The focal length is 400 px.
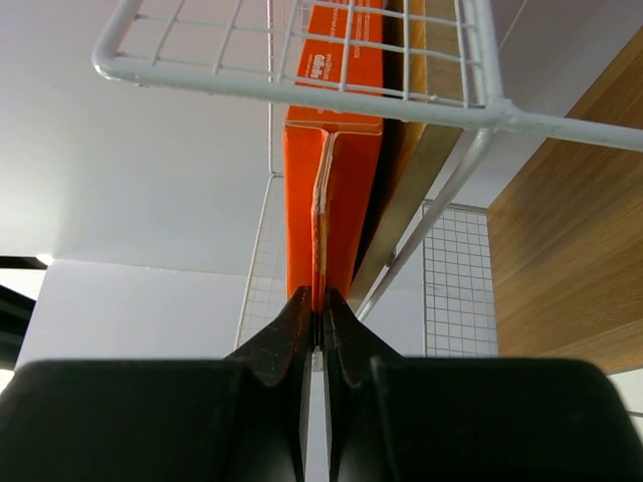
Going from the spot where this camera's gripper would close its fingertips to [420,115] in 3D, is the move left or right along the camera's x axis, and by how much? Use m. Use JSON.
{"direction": "right", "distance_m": 0.023}

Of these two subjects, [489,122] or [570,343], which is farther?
[570,343]

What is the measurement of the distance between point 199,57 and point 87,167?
0.770 feet

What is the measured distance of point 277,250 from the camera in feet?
1.261

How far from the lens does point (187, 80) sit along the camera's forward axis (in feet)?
0.245

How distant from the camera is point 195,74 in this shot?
0.075 meters

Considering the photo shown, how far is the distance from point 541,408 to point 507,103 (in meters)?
0.065

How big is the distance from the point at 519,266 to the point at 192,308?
602 mm

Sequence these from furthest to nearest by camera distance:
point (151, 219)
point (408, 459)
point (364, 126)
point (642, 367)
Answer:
1. point (151, 219)
2. point (642, 367)
3. point (364, 126)
4. point (408, 459)

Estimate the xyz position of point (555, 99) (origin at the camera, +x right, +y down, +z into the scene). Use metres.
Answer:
(0.184, -0.109, 0.305)

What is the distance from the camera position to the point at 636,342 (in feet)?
0.693

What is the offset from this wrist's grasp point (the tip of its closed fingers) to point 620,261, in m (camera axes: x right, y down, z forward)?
(0.179, -0.006, 0.080)

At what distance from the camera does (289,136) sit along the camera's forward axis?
0.335ft

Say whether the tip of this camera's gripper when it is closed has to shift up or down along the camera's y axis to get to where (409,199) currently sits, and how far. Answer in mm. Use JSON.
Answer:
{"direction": "up", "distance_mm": 30}

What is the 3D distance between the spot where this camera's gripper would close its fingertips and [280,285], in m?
0.222

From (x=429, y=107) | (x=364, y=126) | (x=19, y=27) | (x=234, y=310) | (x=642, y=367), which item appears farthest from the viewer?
(x=234, y=310)

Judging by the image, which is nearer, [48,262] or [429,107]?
[429,107]

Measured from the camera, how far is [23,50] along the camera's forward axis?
0.310 meters

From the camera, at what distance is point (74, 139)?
0.408m

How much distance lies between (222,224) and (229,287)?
237 mm

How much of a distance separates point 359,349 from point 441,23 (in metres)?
0.078

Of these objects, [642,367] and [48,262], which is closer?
[642,367]

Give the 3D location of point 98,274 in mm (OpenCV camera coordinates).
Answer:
(-431, 68, 768)

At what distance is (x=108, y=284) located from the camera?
2.505 ft

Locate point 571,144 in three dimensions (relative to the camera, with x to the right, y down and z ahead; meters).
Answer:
(0.189, -0.072, 0.294)

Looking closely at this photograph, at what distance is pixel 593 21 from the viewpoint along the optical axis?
0.252 meters
